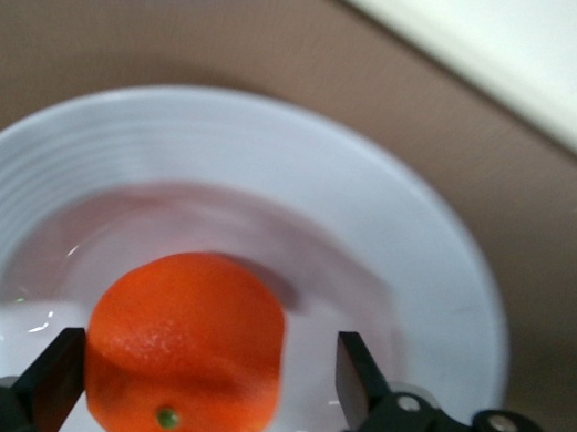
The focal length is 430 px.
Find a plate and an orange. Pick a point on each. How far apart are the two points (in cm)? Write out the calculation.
Plate: pixel (403, 256), depth ≈ 14.0 cm
Orange: pixel (182, 350), depth ≈ 13.0 cm
Difference across the image ≈ 7.6 cm
Depth difference = 14.0 − 13.0 = 1.0 cm
Total distance = √(difference across the image² + depth difference²) = √(7.6² + 1.0²) = 7.7 cm
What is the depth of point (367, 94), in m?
0.14
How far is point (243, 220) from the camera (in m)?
0.16
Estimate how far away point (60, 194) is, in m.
0.15
